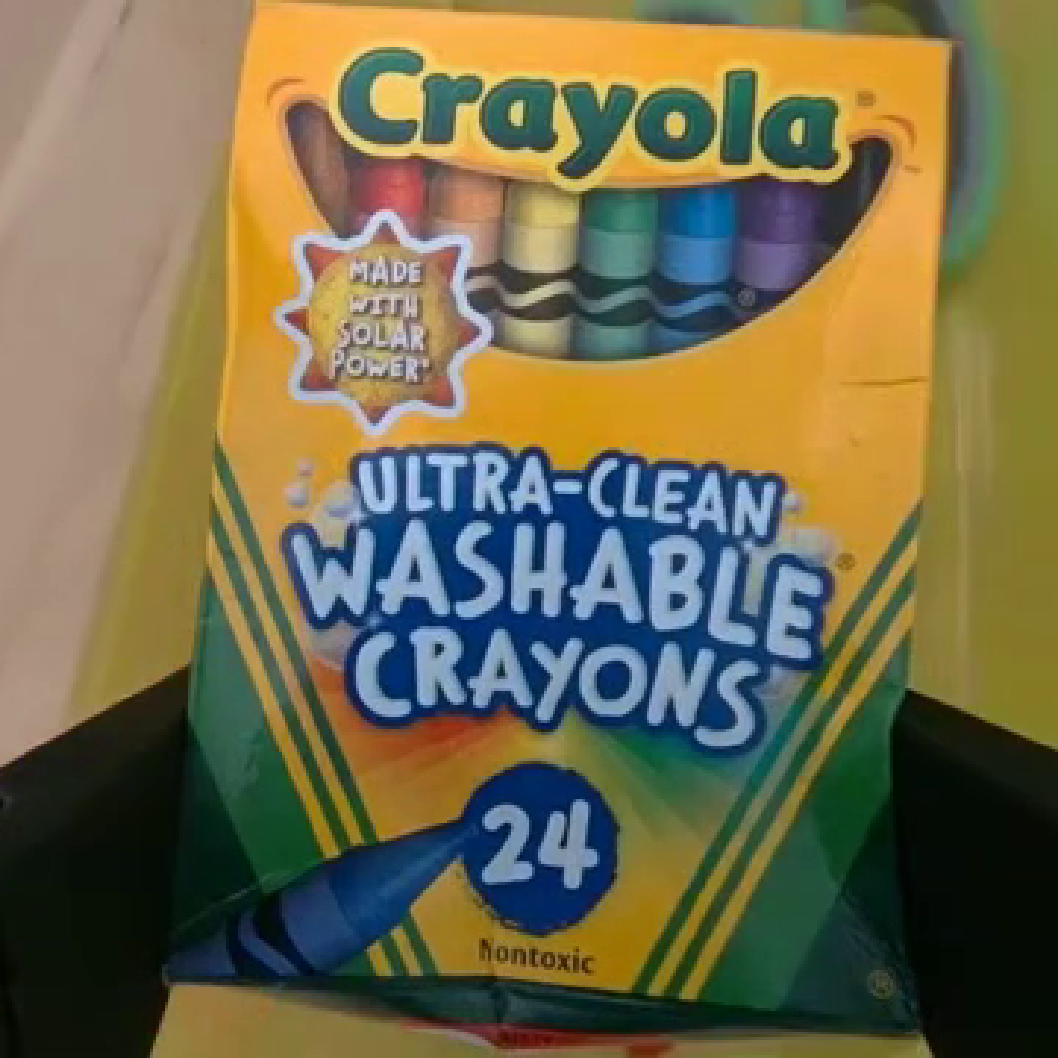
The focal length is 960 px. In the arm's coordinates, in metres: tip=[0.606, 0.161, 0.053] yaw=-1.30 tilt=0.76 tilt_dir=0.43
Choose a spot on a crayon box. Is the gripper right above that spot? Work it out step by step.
Crayon box: pixel (568, 504)
Spot straight below the gripper: (533, 695)
Offset right in the image ≈ 0.006 m
Offset up in the image ≈ 0.014 m
Image right, in the arm's axes = (cos(yaw), sin(yaw)) = (cos(-1.30), sin(-1.30)) = (0.267, -0.964)
Image up, in the arm's axes = (-sin(yaw), cos(yaw)) = (0.964, 0.267)
Move = offset right · image right + offset up · image up = 0.006 · (0.267, -0.964) + 0.014 · (0.964, 0.267) = (0.015, -0.002) m
Target = tip + move = (0.606, 0.161) + (0.015, -0.002) = (0.621, 0.159) m
Length of the move = √(0.015² + (-0.002)²) = 0.015 m
Lined up (within 0.02 m)? 0.015 < 0.02, so yes
